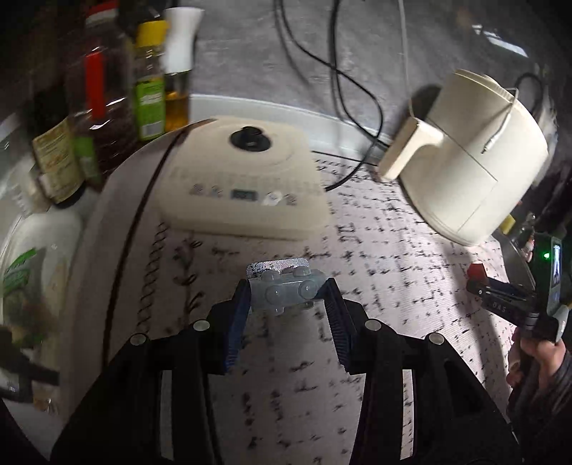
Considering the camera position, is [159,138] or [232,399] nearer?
[232,399]

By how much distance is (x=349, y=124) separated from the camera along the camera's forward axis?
0.366m

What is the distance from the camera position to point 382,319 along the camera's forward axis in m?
0.179

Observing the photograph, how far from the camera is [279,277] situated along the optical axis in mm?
125

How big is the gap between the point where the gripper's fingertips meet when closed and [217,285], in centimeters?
6.6

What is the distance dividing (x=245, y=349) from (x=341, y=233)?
15.8cm

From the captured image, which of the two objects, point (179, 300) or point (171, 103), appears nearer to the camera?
point (179, 300)

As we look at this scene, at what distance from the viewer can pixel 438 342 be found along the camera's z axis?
0.184ft

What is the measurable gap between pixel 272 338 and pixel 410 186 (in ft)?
1.048

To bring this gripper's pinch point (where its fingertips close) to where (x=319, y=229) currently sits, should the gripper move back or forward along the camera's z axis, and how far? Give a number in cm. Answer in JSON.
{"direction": "forward", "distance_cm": 6.8}

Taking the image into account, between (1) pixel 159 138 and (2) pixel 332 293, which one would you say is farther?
(1) pixel 159 138

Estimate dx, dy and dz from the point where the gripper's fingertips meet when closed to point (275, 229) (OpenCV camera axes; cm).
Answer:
(-0.8, -3.4, 6.1)

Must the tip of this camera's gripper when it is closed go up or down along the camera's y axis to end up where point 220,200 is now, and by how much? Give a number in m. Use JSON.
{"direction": "up", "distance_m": 0.061}

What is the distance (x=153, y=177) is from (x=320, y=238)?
0.204 metres

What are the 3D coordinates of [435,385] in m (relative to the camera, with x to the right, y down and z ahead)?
(0.044, 0.046, 0.041)

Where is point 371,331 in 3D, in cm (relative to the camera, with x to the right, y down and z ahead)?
(3.1, 3.7, 6.9)

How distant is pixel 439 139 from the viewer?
0.805ft

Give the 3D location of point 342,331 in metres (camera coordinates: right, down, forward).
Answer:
(0.022, 0.039, 0.076)

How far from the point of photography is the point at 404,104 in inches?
13.22

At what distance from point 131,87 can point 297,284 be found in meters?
0.261

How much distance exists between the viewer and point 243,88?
309 millimetres

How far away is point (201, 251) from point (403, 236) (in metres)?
0.246

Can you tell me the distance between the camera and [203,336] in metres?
0.067

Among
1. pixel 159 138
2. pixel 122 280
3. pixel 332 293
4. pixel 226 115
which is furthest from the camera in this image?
pixel 226 115

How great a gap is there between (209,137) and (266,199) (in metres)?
0.134

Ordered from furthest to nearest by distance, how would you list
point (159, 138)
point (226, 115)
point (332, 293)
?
point (226, 115) > point (159, 138) > point (332, 293)

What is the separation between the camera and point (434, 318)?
19.0 cm
